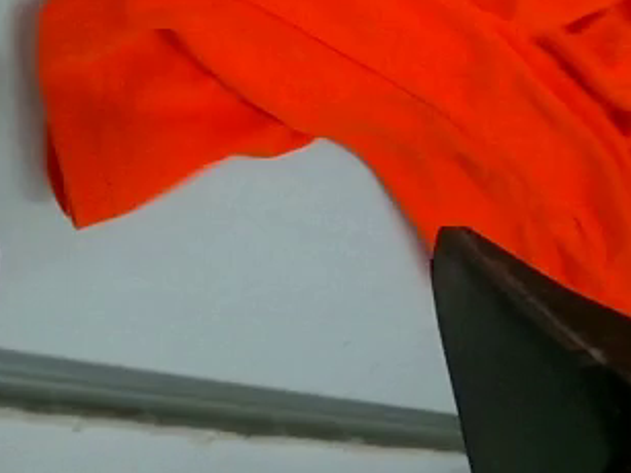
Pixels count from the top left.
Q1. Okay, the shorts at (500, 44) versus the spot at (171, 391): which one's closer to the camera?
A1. The shorts at (500, 44).

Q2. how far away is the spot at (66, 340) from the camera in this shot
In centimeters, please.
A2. Maybe 33.4 cm.

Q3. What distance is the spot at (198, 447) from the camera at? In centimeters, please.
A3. 41.7 cm.

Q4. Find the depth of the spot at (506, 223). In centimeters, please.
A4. Approximately 42.0 cm.

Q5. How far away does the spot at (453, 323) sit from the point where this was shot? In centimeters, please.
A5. 14.0 cm from the camera.

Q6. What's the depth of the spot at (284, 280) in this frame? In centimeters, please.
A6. The camera is 38.2 cm from the spot at (284, 280).

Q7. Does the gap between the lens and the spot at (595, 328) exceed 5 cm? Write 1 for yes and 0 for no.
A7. 1

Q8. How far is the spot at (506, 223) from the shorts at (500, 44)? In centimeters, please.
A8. Around 11.1 cm.

